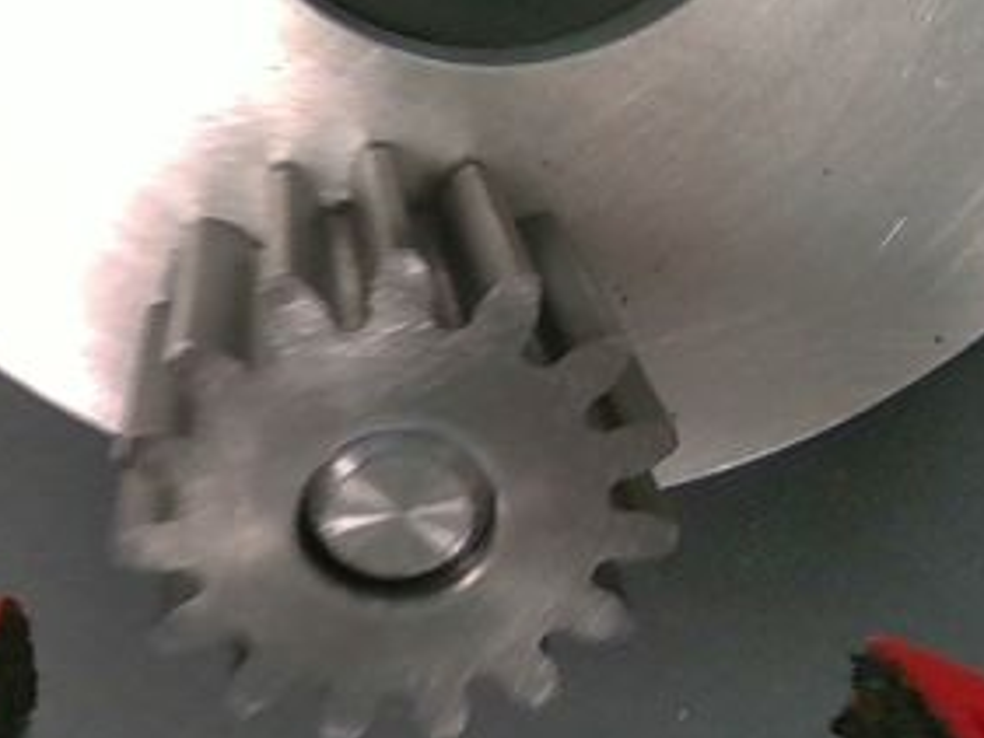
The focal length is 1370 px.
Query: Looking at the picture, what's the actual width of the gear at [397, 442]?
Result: 1.5 inches.
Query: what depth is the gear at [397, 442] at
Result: 3.8 inches.
